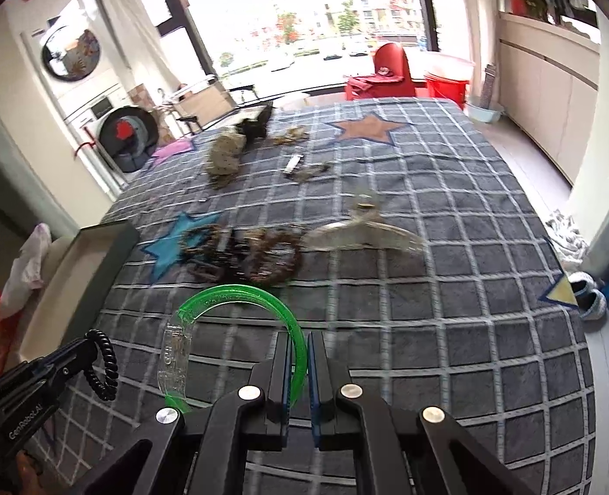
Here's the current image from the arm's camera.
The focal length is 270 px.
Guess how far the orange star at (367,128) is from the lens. 41.2 centimetres
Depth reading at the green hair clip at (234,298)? 13.4 centimetres
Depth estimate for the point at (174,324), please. 12.3 centimetres
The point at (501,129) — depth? 136.4 centimetres
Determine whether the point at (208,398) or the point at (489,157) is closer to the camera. the point at (208,398)
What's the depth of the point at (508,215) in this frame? 23.1 centimetres
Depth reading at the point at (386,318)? 19.6 centimetres
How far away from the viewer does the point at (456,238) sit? 22.8 centimetres
